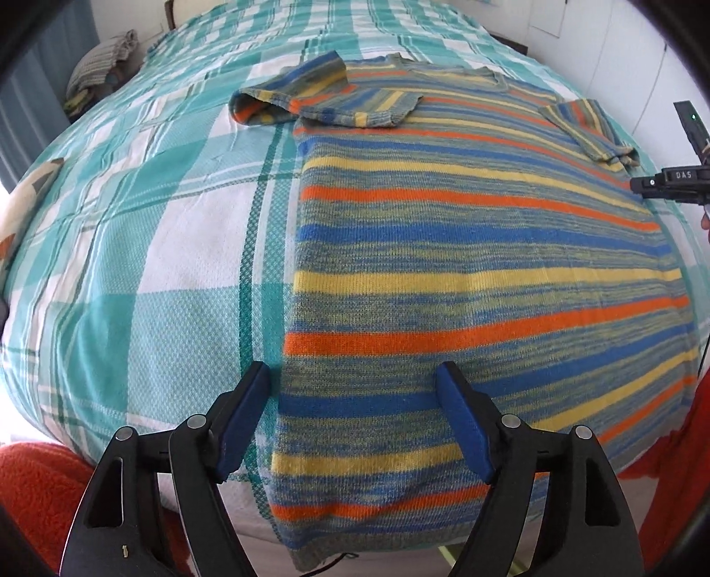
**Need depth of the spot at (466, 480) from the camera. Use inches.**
The spot at (466, 480) sits about 3.6 in away.

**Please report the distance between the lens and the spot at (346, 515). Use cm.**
Maybe 9.1 cm.

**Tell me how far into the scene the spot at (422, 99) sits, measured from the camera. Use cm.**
Its depth is about 21.5 cm.

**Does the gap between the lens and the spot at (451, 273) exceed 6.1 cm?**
yes

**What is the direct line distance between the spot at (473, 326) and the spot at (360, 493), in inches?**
Approximately 3.5 in.

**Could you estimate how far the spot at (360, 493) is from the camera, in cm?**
Looks like 9.2 cm.

